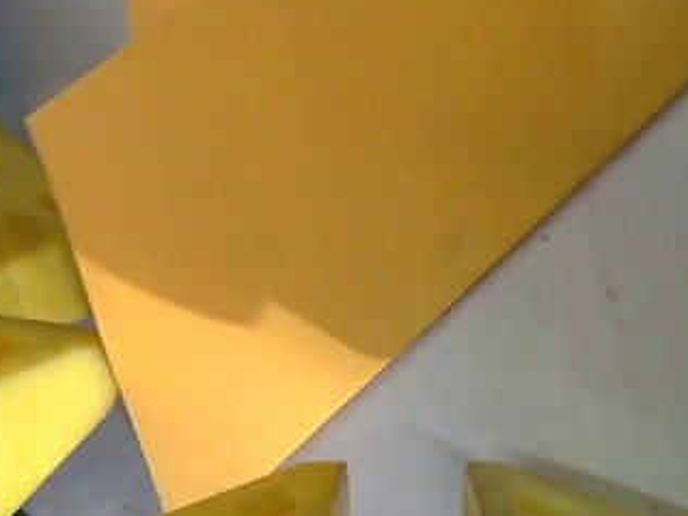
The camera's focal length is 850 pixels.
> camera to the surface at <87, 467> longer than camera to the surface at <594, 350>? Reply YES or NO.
YES
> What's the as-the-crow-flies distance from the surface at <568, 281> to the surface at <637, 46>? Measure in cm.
2.5 cm
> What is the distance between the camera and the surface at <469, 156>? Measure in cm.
8.1 cm
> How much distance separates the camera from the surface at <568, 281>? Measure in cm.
8.0 cm
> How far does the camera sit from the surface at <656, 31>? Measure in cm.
6.1 cm
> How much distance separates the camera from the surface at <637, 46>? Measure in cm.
6.3 cm
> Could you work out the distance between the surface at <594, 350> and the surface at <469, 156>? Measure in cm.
2.2 cm
